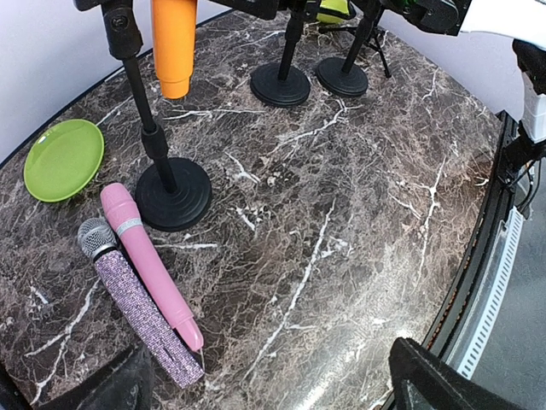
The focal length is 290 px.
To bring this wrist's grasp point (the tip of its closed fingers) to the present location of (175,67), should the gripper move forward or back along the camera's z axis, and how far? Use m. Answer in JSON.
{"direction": "forward", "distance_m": 0.123}

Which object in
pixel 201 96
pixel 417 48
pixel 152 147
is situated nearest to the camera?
pixel 152 147

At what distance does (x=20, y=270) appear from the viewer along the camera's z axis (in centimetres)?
31.8

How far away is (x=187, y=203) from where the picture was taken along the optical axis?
380 mm

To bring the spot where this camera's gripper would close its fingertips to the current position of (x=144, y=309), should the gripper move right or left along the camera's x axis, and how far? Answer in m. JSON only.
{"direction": "left", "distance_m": 0.140}

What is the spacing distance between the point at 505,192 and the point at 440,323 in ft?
1.161

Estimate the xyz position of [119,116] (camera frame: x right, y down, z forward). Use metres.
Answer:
(-0.247, -0.152, 0.439)

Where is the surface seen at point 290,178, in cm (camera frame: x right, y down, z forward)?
(3.6, -4.2, 43.2)

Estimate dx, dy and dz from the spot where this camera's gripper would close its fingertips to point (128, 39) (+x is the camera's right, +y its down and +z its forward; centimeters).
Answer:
(-10.3, -17.6, 8.2)

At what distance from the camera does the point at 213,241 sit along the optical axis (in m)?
0.380

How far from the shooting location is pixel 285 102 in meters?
0.478

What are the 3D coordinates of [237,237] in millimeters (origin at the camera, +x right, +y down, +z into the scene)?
(-37, 42, 386)

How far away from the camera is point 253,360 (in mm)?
326

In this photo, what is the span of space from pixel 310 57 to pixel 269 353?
549 millimetres

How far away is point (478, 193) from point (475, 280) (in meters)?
0.181

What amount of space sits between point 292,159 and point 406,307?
281 mm

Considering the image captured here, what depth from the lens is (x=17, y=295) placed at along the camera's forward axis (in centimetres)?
30.3

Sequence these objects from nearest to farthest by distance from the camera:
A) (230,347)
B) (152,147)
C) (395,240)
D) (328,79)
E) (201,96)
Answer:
(152,147), (230,347), (395,240), (201,96), (328,79)

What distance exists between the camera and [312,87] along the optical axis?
0.519 m

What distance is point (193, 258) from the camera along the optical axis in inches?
14.47

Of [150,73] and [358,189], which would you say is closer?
[358,189]

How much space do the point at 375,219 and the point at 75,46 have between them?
0.587 metres

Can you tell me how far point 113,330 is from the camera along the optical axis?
1.031 ft

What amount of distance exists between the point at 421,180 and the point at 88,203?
54.4 cm

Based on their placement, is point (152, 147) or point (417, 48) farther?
point (417, 48)

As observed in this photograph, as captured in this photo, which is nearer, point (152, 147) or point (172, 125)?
point (152, 147)

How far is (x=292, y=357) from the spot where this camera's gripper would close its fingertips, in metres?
0.277
